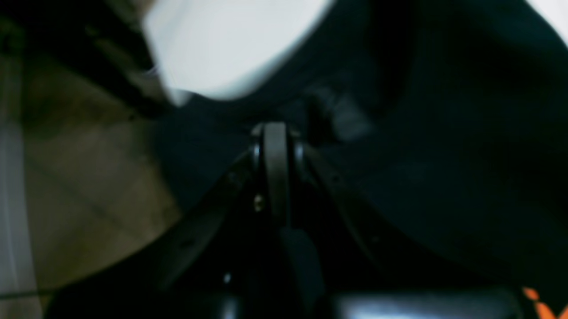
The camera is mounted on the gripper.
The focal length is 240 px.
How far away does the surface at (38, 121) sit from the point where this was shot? 114.3 centimetres.
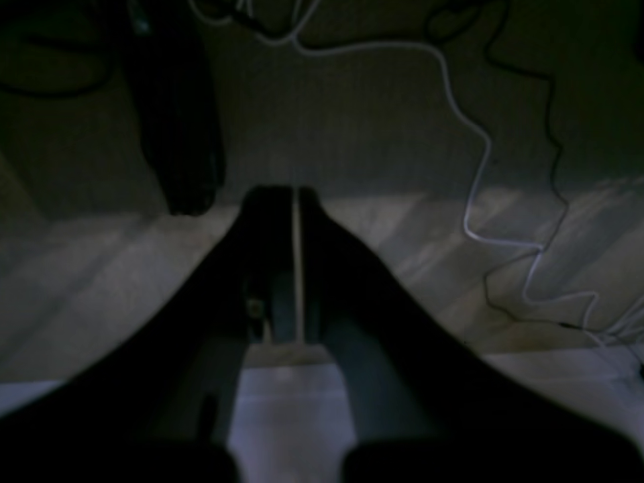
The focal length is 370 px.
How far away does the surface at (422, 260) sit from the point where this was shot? 89.9 centimetres.
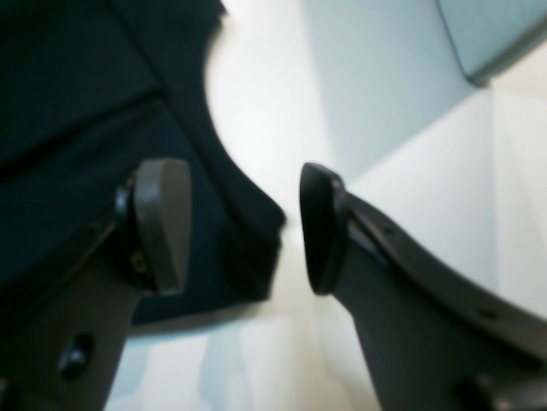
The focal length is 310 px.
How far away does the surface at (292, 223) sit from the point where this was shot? 18.8 centimetres.
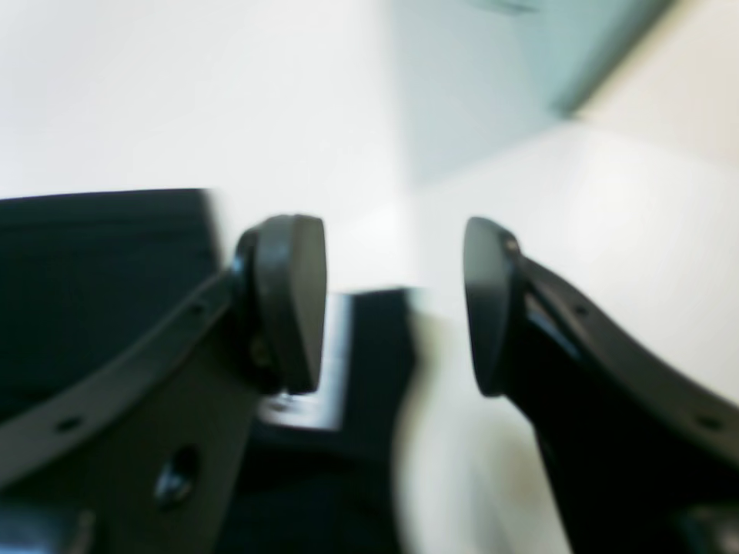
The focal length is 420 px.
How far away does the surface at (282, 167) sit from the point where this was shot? 24.1 centimetres.
